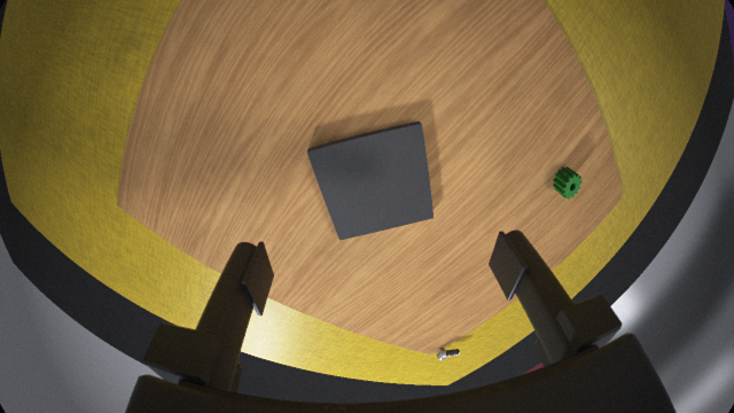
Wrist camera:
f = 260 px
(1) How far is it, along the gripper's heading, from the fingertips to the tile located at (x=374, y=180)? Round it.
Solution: 7 cm.
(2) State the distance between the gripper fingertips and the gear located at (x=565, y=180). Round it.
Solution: 18 cm.
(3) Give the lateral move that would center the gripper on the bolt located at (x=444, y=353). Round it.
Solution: Right 10 cm.
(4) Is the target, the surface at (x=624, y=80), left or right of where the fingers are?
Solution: Right.
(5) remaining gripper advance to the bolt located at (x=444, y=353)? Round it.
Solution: 7 cm.
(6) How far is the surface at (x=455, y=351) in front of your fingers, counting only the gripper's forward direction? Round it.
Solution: 8 cm.
